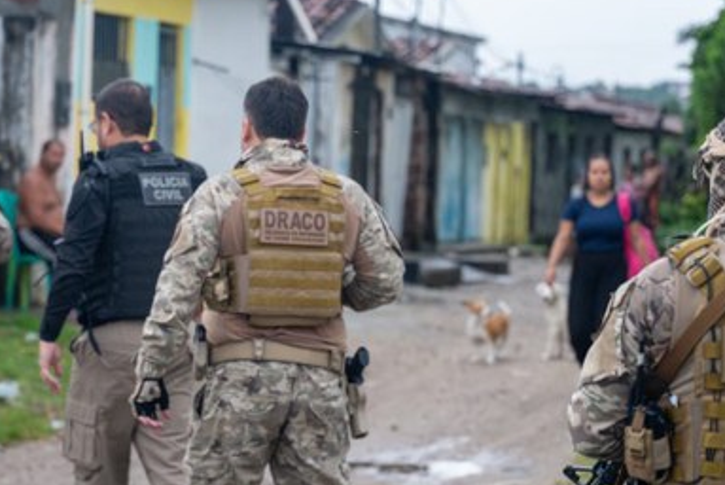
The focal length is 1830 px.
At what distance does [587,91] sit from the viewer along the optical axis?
6049cm

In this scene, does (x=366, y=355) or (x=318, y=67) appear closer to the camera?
(x=366, y=355)

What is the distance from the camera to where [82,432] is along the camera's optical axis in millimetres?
7160

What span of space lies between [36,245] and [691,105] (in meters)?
7.87

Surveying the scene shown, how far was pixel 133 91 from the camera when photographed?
7154 millimetres

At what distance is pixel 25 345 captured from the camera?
1528 centimetres

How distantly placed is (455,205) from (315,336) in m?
28.8

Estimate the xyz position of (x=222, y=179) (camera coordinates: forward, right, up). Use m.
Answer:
(6.10, -0.47, 0.21)

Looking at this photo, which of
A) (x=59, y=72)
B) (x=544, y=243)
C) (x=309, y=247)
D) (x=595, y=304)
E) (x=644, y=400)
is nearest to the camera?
(x=644, y=400)

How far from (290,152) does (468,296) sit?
1842 cm

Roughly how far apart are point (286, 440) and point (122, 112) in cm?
168

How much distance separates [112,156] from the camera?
23.5 ft

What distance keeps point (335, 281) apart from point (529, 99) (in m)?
32.4

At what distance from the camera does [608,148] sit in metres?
46.0

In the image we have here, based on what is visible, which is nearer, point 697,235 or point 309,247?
point 697,235

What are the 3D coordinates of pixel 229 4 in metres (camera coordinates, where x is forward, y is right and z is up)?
(21.77, -1.57, 2.81)

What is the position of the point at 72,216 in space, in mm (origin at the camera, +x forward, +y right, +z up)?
(7058, -1116, 98)

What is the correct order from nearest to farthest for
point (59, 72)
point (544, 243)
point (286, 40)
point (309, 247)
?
point (309, 247), point (59, 72), point (286, 40), point (544, 243)

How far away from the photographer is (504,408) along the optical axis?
570 inches

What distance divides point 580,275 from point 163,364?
6.50m

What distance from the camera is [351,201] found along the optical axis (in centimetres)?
624

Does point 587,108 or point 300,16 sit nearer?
point 300,16

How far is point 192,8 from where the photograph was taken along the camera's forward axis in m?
21.0
